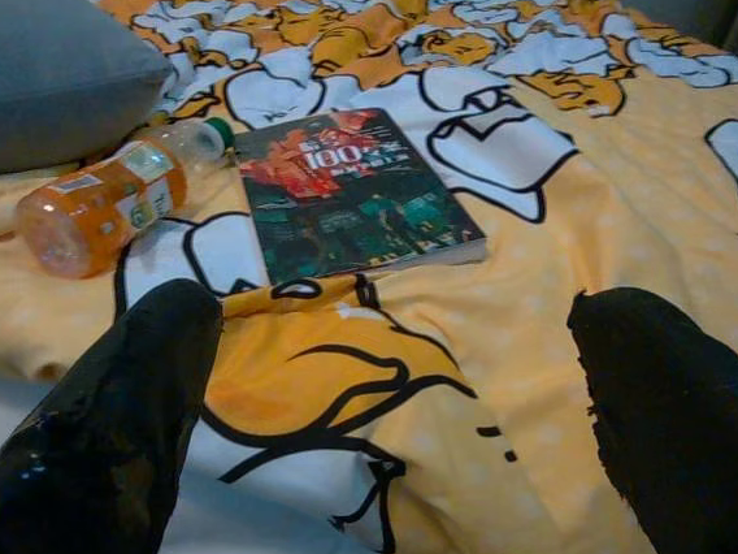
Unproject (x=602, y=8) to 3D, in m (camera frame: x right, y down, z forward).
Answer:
(0.362, -0.417, 0.817)

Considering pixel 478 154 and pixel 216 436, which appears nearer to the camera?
pixel 216 436

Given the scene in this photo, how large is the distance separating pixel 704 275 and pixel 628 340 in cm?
29.6

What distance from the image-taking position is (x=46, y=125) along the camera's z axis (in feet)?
1.23

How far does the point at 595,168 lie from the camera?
0.36m

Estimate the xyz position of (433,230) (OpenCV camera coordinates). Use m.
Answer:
(0.041, -0.030, 0.343)

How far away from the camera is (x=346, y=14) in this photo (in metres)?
0.81

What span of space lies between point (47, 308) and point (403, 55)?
1.733 ft

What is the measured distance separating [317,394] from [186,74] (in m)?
0.49

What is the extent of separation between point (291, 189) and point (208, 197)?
61 millimetres

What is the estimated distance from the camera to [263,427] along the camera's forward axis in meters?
0.24

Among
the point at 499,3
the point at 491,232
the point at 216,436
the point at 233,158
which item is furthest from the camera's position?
the point at 499,3

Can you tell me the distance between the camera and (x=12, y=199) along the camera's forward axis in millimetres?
326

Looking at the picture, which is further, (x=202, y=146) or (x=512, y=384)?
(x=202, y=146)

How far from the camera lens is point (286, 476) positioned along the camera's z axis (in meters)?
0.23

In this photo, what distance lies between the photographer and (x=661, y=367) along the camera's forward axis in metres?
0.08

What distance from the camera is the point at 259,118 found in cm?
51.1

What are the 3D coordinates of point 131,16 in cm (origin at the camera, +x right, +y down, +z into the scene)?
(-37.0, -40.5, 80.6)

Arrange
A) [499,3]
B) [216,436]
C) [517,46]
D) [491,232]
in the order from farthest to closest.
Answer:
[499,3] > [517,46] > [491,232] > [216,436]

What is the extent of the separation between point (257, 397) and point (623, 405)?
0.19m

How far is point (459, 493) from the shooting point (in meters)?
0.22

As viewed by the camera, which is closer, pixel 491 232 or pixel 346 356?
pixel 346 356

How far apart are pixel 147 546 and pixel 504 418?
0.691 ft
